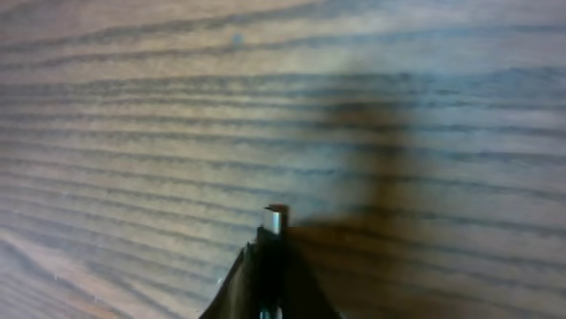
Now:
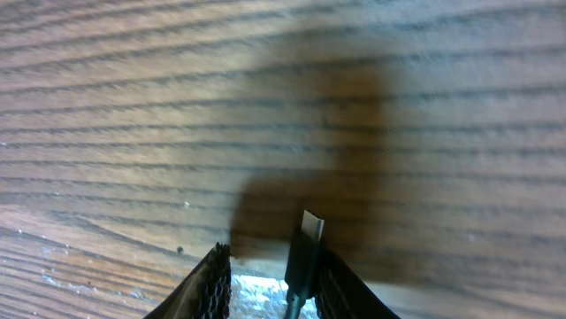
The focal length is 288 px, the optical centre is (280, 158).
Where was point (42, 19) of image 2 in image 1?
[125, 97]
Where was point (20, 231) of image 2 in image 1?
[57, 276]
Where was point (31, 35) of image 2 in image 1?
[113, 107]
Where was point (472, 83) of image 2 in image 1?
[514, 217]
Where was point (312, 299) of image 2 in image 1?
out of view
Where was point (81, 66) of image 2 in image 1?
[148, 140]
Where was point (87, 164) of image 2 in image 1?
[134, 225]
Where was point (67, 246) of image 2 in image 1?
[96, 299]
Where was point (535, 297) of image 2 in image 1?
out of view
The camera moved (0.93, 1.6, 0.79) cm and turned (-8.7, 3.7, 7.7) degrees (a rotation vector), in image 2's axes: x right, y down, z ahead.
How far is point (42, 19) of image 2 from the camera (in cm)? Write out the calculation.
Same point in image 1: (125, 97)
Lens distortion: small
With the camera's turn undone = (125, 97) rotated by (8.7, -3.7, -7.7) degrees = (83, 71)
Shift in y = 71 - 19 = 52 px
Pixels from centre = 71 - 158 = -87 px
Depth = (focal length * move down - pixels from centre * move ahead) / shift = (288 * 1.6 - (-87) * 0.79) / 52 = (460.8 - (-68.73)) / 52 = 529.53 / 52 = 10.2 cm
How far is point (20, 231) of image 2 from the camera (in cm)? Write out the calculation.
Same point in image 1: (57, 276)
Lens distortion: small
With the camera's turn undone = (57, 276) rotated by (8.7, -3.7, -7.7) degrees = (55, 261)
Shift in x = 55 - 20 = 35 px
Pixels from centre = 55 - 280 = -225 px
Depth = (focal length * move right - pixels from centre * move ahead) / shift = (288 * 0.93 - (-225) * 0.79) / 35 = (267.84 - (-177.75)) / 35 = 445.59 / 35 = 12.7 cm
